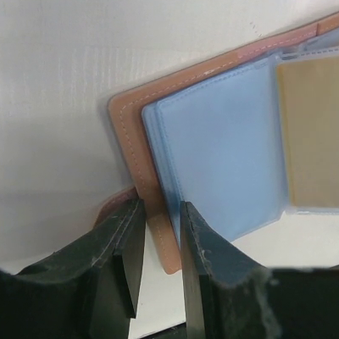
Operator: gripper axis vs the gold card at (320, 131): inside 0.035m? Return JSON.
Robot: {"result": false}
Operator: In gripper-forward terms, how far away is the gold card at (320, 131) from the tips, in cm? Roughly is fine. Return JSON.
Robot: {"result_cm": 3}
